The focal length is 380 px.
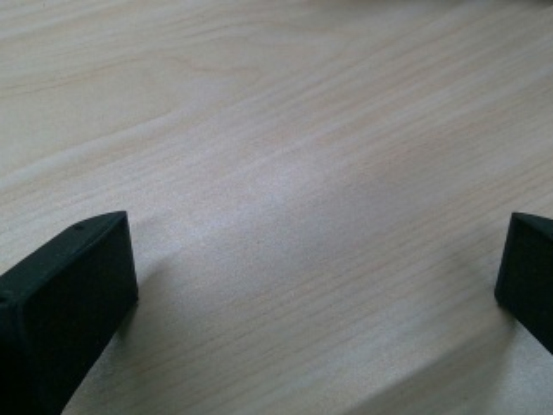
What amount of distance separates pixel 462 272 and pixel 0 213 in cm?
14.0

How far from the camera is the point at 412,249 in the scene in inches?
4.34

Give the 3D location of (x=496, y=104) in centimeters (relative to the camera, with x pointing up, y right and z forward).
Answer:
(3.8, 8.1, 13.6)

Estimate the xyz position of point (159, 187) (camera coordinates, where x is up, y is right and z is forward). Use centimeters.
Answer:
(0.6, -3.7, 12.1)

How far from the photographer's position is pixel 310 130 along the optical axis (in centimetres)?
13.1

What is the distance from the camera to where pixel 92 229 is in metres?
0.081

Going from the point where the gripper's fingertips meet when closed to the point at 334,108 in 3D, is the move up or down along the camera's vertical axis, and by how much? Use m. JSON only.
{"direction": "up", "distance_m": 0.043}

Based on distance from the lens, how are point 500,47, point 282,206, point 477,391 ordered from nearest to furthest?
point 477,391 → point 282,206 → point 500,47

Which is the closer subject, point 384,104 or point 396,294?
point 396,294

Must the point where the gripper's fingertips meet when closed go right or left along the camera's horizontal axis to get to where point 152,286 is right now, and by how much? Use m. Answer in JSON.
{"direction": "left", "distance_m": 0.046}

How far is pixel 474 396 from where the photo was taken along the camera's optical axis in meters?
0.092

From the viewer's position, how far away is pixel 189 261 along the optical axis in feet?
0.357

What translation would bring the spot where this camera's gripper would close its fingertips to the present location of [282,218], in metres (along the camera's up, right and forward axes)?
(0.004, -0.009, 0.002)

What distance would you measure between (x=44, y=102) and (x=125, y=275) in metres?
0.090

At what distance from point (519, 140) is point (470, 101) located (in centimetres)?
2.2

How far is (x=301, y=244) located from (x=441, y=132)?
0.216 feet

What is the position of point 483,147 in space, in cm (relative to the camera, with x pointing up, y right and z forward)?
(2.1, 7.1, 12.7)

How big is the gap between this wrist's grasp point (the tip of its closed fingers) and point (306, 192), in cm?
1.4

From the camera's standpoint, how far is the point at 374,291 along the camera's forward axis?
0.342 ft

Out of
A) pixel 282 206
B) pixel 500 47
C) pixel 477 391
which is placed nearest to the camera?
pixel 477 391

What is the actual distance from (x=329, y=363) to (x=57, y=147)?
4.40 inches

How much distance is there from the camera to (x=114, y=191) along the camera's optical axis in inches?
4.72

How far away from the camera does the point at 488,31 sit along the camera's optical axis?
0.153 meters

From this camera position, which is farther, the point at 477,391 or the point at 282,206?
the point at 282,206

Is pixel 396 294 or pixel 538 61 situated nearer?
pixel 396 294

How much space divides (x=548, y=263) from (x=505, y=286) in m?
0.022

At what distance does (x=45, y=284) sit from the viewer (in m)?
0.063
